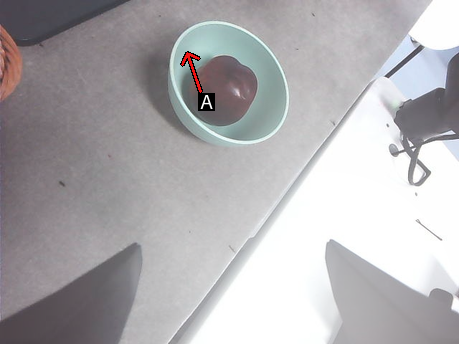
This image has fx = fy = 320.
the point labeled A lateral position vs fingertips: 4.6 centimeters left
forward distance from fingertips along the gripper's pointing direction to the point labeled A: 22.5 centimeters
